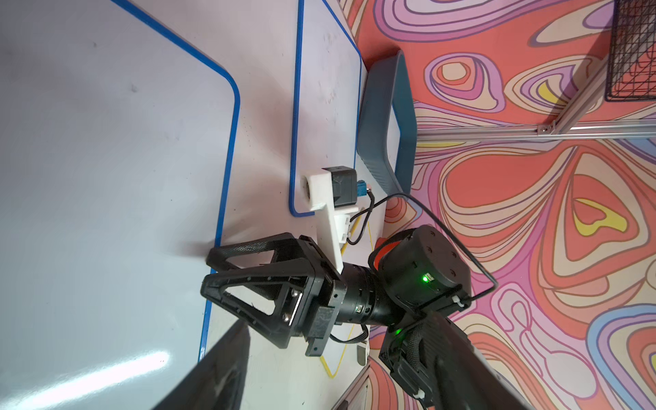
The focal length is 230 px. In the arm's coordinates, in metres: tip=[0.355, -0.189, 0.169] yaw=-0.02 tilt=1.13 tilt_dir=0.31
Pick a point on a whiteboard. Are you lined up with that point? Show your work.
Whiteboard: pixel (119, 107)
Going straight down, the gripper lands at: (138, 260)
Gap right in the image ≈ 0.001 m
Gap up in the image ≈ 0.098 m
Image right, in the arm's axes = (cos(yaw), sin(yaw)) = (cos(-0.02), sin(-0.02)) = (1.000, -0.020)
Image up, in the arm's axes = (-sin(yaw), cos(yaw)) = (0.020, 1.000)
Move = gap right × image right + gap up × image up = 0.001 × (1.000, -0.020) + 0.098 × (0.020, 1.000) = (0.003, 0.098) m
New position = tip + move = (0.355, -0.189) + (0.003, 0.098) = (0.358, -0.091) m
Distance to move = √(0.003² + 0.098²) = 0.098 m
Lined up (within 0.02 m)? 0.098 ≥ 0.02, so no
